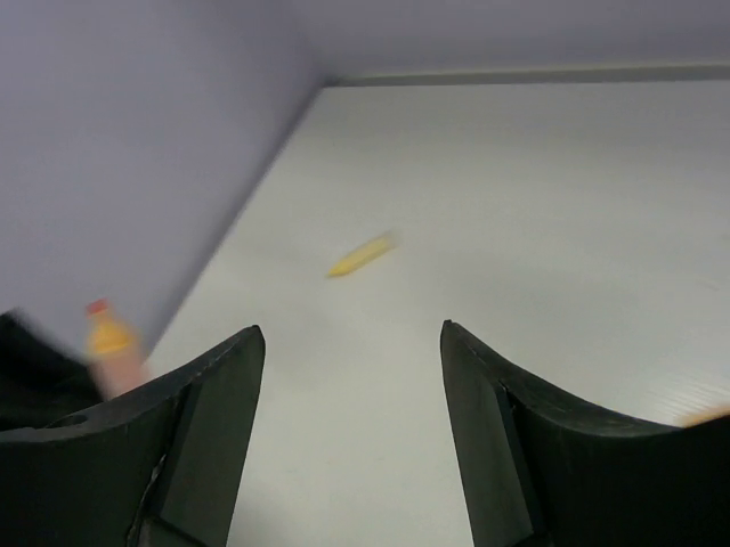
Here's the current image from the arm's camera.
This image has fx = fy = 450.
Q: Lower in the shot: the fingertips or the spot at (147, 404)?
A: The spot at (147, 404)
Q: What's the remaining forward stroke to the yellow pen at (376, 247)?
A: 31.5 cm
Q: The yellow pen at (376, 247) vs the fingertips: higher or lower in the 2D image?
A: Higher
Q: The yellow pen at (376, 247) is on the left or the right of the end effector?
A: Right
